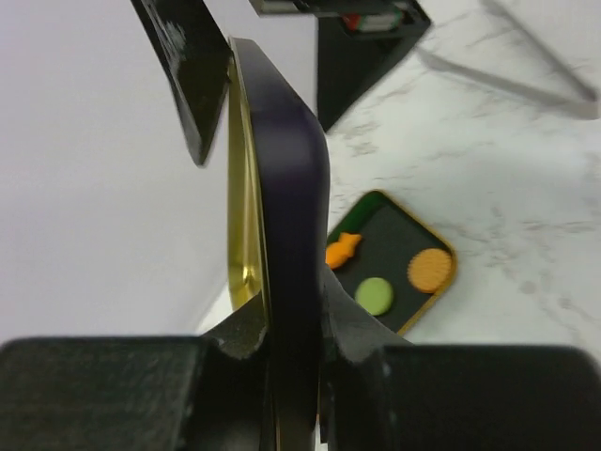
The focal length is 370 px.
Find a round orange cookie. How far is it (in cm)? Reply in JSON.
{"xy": [428, 272], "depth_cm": 38.3}
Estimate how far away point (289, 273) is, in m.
0.078
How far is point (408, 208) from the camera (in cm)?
45.7
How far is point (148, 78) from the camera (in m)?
0.512
